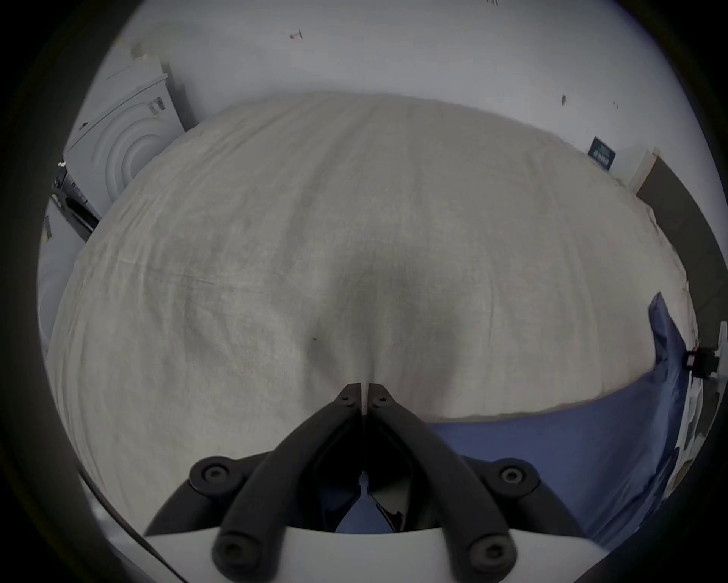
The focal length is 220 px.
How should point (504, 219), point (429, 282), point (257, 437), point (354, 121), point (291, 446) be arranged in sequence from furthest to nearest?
point (354, 121), point (504, 219), point (429, 282), point (257, 437), point (291, 446)

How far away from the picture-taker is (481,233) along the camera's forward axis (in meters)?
0.170

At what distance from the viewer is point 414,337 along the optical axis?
13.1 cm

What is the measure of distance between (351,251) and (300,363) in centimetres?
8.8

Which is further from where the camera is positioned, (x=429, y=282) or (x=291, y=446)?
(x=429, y=282)

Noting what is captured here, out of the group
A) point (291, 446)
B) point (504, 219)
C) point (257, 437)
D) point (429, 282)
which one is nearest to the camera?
point (291, 446)

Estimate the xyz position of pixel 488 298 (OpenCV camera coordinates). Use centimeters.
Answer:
(9.1, 0.5, 14.2)

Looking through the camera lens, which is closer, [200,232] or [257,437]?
[257,437]

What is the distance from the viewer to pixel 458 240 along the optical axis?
166 mm

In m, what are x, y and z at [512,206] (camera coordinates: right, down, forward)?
(0.165, -0.096, 0.192)

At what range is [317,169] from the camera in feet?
0.724

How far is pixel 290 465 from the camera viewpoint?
4.8cm

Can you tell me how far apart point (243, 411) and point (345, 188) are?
21.0 centimetres

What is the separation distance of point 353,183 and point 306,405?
20.0 cm

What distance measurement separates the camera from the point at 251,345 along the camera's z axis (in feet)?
0.428

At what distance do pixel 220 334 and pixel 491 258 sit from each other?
0.221m

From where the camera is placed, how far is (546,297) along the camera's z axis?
141mm

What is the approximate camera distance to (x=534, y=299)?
141mm

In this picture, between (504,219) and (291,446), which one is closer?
(291,446)

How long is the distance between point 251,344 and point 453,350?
134 mm

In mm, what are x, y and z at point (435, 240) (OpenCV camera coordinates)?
(58, -42, 166)

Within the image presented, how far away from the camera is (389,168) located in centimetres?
21.7

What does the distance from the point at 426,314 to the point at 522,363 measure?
0.265 ft
